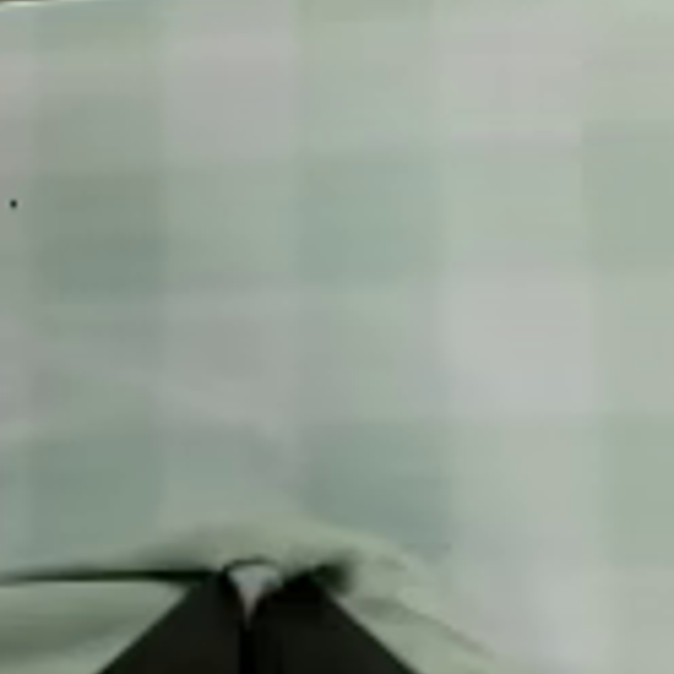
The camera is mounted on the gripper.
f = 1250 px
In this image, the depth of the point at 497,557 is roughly 0.34 metres.
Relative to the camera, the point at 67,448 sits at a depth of 0.36 metres.
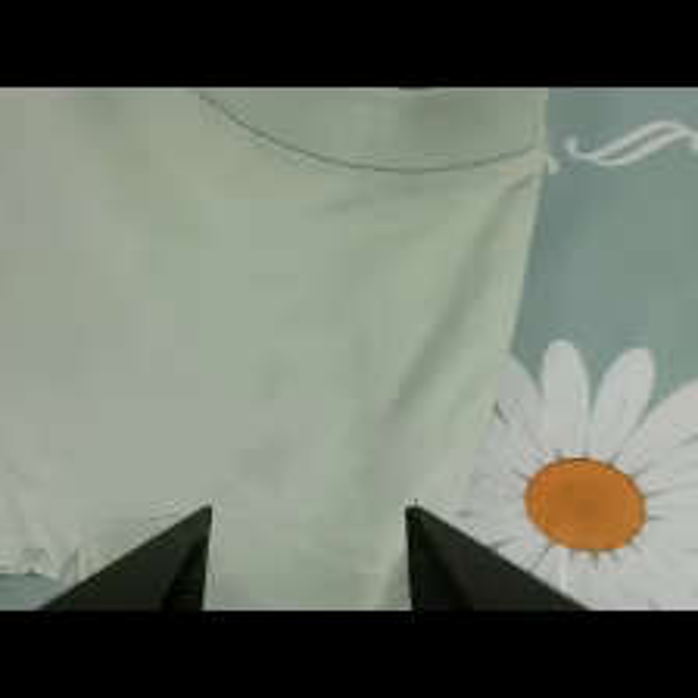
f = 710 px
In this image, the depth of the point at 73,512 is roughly 0.36 metres.
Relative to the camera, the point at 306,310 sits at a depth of 0.25 metres.
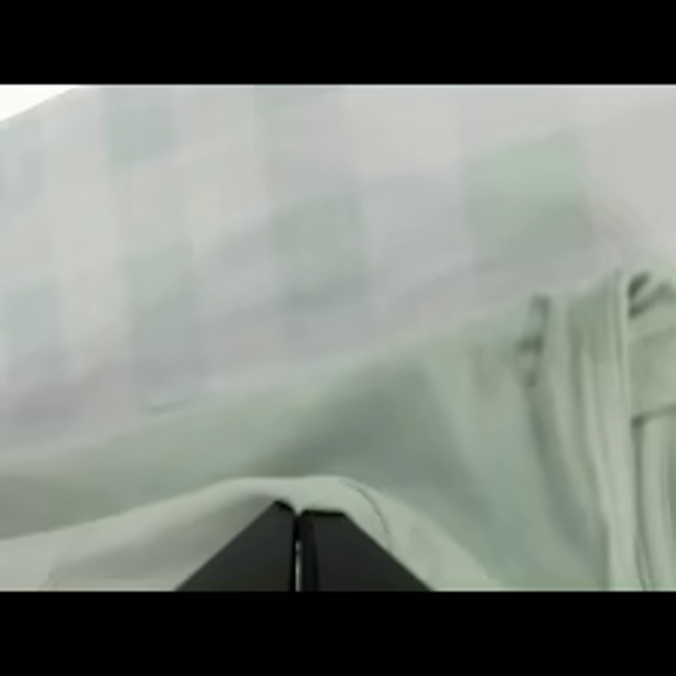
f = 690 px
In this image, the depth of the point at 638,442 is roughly 0.22 metres.
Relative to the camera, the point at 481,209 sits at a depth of 0.24 metres.
